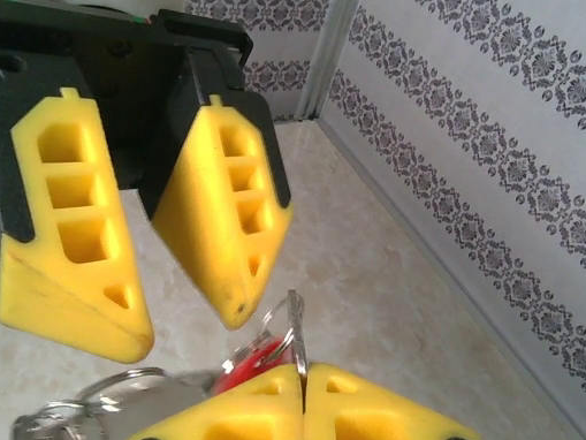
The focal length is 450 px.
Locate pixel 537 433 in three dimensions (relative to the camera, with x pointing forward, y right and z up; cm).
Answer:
(59.4, 32.6, -28.6)

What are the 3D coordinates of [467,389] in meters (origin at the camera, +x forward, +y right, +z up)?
(0.616, 0.241, -0.233)

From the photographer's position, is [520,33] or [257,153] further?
[520,33]

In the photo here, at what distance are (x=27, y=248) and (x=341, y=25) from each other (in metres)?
0.89

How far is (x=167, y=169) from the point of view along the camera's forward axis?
15.6 centimetres

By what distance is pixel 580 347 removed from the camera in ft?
2.00

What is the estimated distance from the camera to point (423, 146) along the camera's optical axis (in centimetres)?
78.4

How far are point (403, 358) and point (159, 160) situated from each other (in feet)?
1.80

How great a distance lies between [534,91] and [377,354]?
0.42m

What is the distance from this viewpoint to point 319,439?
63mm

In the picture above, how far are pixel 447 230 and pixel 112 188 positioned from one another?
0.73 m

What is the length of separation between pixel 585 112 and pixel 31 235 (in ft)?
2.08

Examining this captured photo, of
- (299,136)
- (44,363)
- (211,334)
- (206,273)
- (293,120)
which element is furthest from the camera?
(293,120)

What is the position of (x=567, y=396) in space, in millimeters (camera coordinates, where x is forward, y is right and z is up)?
(634, 392, -253)

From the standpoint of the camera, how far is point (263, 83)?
922 millimetres

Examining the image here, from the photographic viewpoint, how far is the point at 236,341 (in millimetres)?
583

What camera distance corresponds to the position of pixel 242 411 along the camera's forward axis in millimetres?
72

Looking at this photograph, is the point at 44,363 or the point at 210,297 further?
the point at 44,363

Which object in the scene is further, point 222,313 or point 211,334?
point 211,334

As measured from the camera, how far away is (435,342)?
0.66 meters

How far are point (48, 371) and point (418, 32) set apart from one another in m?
0.72

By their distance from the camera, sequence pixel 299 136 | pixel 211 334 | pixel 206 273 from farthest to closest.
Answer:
pixel 299 136 → pixel 211 334 → pixel 206 273

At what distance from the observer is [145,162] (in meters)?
0.17
